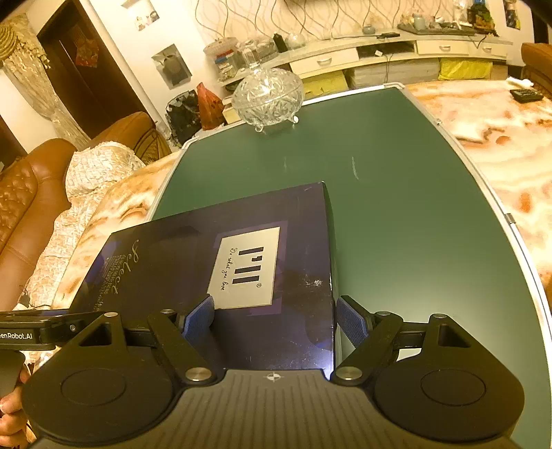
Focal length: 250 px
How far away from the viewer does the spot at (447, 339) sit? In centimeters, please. 7.1cm
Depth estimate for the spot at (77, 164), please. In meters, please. 1.168m
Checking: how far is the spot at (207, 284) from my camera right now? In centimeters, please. 16.2cm
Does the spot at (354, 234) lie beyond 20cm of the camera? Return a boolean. true
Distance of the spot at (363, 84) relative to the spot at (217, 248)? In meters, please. 1.859m
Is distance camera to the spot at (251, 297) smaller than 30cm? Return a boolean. true
